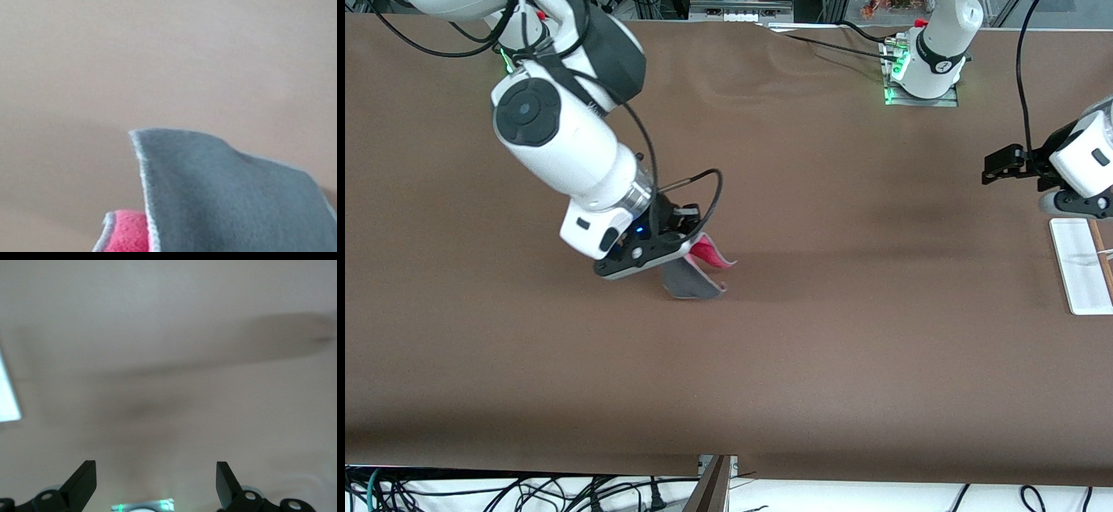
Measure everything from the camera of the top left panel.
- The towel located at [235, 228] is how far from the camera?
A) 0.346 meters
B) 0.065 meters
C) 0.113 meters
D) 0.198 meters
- D)
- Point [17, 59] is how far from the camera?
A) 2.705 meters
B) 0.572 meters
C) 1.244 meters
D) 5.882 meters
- B)
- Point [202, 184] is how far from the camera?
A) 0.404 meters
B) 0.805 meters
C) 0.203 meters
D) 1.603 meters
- C)
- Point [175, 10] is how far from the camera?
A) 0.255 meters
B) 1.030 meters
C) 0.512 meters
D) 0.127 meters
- C)
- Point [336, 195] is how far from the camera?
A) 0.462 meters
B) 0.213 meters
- A)
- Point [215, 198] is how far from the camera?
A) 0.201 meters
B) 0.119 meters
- A)
